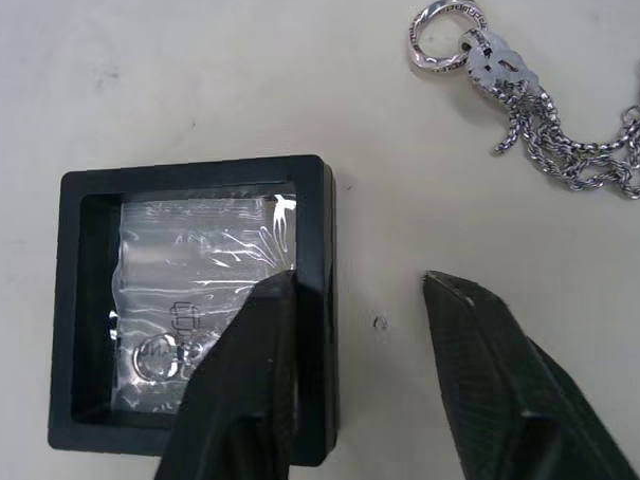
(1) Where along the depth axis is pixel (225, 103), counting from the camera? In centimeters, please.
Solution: Pixel (225, 103) sits about 12.3 centimeters away.
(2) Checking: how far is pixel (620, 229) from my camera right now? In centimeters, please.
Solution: Approximately 9.9 centimeters.
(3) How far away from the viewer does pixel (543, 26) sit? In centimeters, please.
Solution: It's 10.7 centimeters away.
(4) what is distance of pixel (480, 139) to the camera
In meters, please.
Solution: Maybe 0.107 meters.
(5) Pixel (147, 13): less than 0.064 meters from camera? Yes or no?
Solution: no
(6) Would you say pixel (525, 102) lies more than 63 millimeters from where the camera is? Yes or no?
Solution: yes
